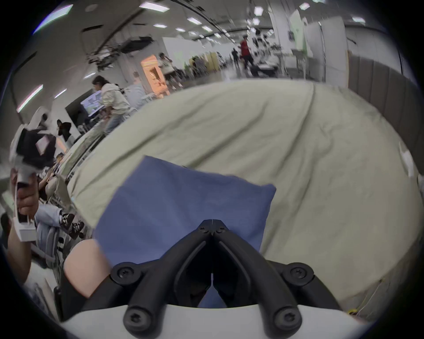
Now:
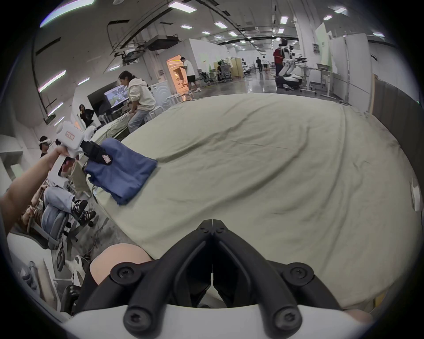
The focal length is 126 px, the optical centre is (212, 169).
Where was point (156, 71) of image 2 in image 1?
[130, 73]
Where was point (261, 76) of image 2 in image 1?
[238, 67]
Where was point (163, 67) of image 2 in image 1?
[138, 69]
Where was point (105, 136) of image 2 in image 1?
[83, 146]
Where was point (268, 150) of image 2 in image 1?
[218, 128]
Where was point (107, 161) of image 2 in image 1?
moved
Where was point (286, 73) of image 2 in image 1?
[260, 61]
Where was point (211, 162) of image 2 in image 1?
[162, 149]
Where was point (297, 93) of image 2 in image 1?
[270, 78]
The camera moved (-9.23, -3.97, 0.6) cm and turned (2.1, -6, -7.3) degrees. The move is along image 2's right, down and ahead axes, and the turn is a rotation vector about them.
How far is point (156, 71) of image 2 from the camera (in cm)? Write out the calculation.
Match in image 1: (130, 73)
Lens distortion: too large to triangulate
Depth ≈ 538.8 cm
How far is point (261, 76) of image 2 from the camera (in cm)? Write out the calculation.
Match in image 1: (238, 67)
Lens distortion: too large to triangulate
Depth ≈ 478.5 cm
